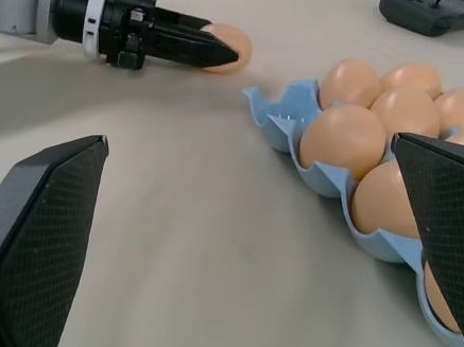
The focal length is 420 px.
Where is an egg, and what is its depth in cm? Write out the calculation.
Location: (346, 135)
Endpoints: (306, 131), (384, 148)
Size in the image = sqrt((384 - 306)^2 + (148 - 131)^2) = 80 px
Real size: about 4.1 cm
Depth = focal length * real size / size in the image = 420 * 4.1 / 80 = 21.5 cm
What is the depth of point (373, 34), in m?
0.522
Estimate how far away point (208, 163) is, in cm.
25.4
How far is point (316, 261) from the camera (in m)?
0.199
